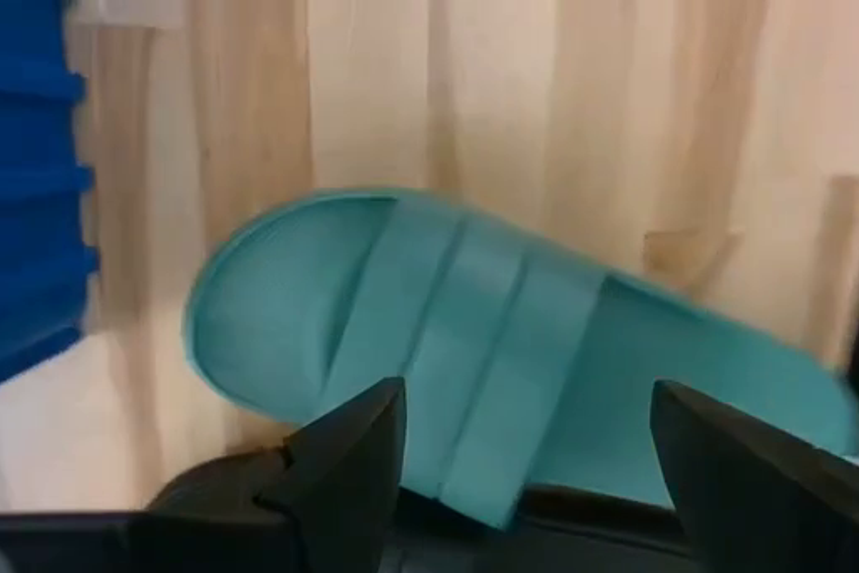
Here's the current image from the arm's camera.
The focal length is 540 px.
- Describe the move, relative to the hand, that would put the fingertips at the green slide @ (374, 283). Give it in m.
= 0.046 left, then 0.000 up, then 0.077 forward
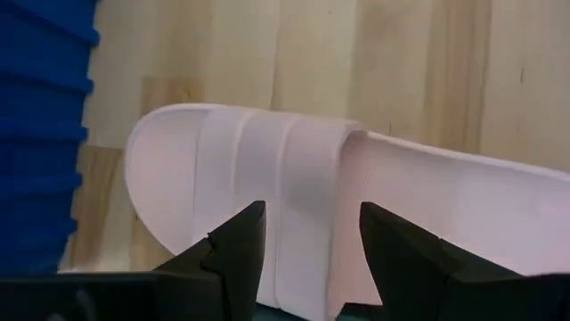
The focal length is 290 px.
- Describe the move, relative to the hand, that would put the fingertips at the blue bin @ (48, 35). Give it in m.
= 0.145 left, then 0.068 up, then 0.078 forward
